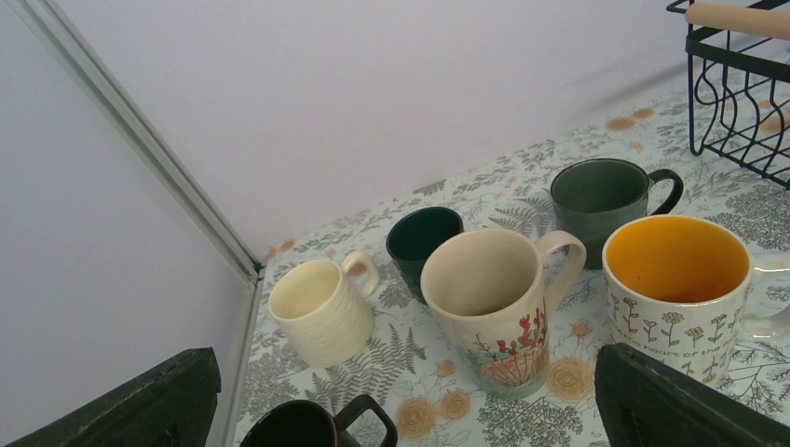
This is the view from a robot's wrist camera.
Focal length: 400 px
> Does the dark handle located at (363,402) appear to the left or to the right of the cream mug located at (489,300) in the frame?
left
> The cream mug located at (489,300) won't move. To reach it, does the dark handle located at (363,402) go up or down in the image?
up
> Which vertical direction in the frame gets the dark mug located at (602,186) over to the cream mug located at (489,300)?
down
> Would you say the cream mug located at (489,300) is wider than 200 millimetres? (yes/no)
no
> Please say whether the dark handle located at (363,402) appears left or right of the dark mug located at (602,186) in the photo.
left
